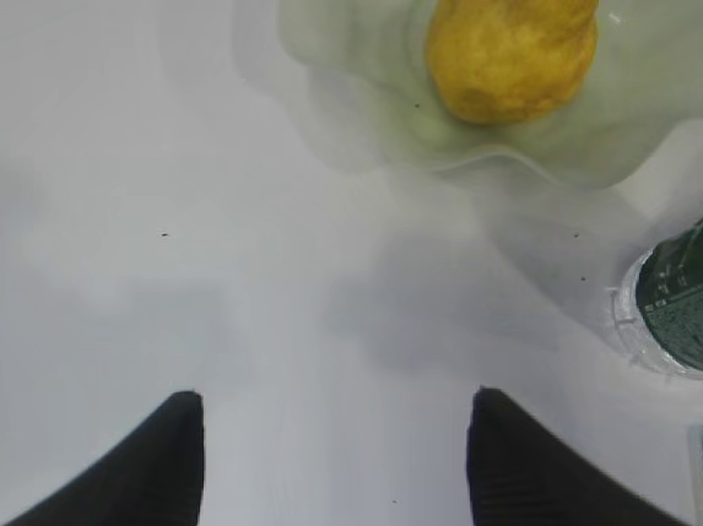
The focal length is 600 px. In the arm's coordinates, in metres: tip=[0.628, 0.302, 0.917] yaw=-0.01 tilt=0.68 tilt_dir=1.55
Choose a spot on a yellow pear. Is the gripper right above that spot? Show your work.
Yellow pear: pixel (507, 55)
Where the gripper would land: (327, 452)
Offset right in the image ≈ 0.072 m
Offset up in the image ≈ 0.159 m
Image right, in the arm's axes = (cos(yaw), sin(yaw)) = (cos(-0.01), sin(-0.01)) = (1.000, -0.010)
Image up, in the arm's axes = (-sin(yaw), cos(yaw)) = (0.010, 1.000)
Move = offset right × image right + offset up × image up = 0.072 × (1.000, -0.010) + 0.159 × (0.010, 1.000) = (0.074, 0.158) m
New position = tip + move = (0.628, 0.302) + (0.074, 0.158) = (0.702, 0.460) m
Distance to move = √(0.074² + 0.158²) = 0.174 m
Lined up (within 0.02 m)? 0.174 ≥ 0.02, so no
